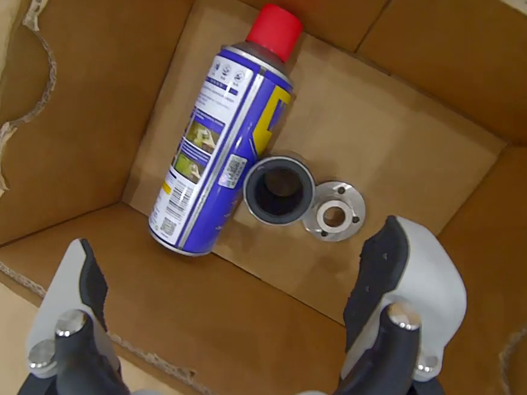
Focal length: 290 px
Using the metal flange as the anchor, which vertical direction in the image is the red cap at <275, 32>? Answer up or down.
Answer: Up
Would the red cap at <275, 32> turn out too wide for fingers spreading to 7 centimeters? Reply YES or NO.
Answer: NO
